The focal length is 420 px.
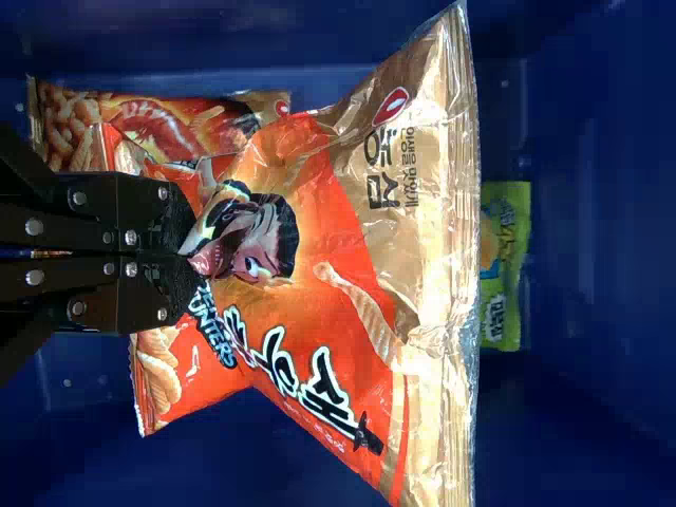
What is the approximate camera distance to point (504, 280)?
250mm

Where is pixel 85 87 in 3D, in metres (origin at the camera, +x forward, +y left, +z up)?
(0.236, 0.148, 0.094)

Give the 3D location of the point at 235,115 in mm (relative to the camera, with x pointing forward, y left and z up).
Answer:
(225, 58, 74)

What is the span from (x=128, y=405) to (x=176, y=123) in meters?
0.16

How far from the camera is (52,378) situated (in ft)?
0.79

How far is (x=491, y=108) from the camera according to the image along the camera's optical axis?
23.6cm

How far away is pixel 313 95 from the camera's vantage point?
0.24 metres

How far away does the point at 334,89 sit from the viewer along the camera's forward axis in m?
0.24

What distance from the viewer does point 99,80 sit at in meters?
0.24

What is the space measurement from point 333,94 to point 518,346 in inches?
7.54

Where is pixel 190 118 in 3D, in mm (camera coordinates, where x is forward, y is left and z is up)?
(223, 82, 71)

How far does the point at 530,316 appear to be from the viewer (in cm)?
25.6

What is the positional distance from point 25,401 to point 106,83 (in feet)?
0.61

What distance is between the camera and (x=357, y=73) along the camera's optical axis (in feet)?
0.79

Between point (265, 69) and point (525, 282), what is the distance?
0.20 metres

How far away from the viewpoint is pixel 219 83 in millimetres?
241
